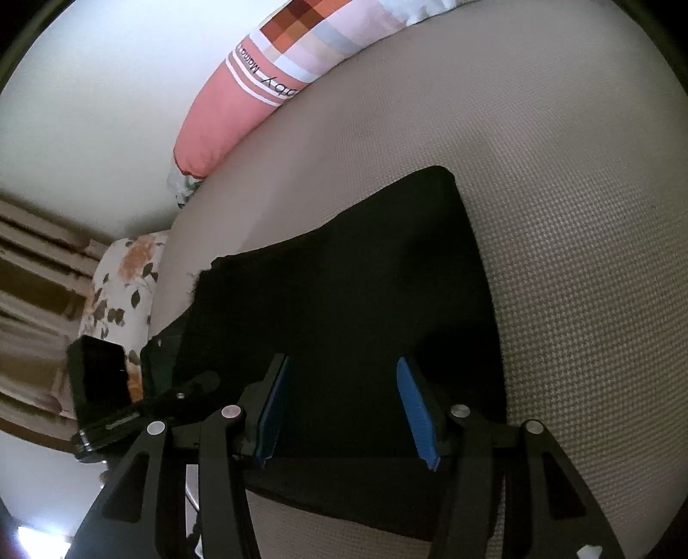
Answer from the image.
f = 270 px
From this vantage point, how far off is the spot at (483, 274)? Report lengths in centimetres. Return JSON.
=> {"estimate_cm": 12.2}
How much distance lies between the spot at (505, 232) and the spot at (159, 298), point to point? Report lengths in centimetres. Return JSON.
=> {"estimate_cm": 68.8}
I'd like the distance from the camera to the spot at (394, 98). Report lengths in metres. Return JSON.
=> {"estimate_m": 0.208}
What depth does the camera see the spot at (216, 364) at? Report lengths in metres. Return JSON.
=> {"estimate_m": 0.223}
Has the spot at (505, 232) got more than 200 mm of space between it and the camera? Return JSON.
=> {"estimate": false}
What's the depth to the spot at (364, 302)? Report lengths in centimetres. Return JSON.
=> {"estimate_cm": 16.0}
